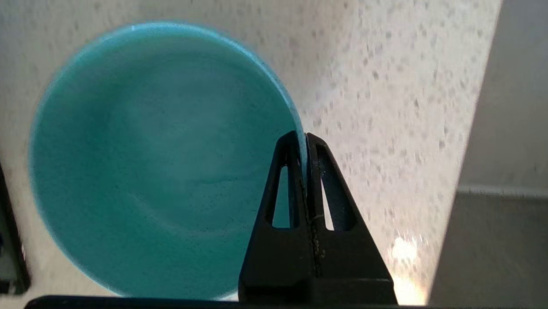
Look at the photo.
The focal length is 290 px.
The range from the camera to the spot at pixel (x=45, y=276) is 8 inches.
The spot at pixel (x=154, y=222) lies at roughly 6 inches from the camera.
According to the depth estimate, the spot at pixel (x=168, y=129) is 6 inches from the camera.
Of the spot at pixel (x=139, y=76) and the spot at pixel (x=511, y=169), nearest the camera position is the spot at pixel (x=139, y=76).
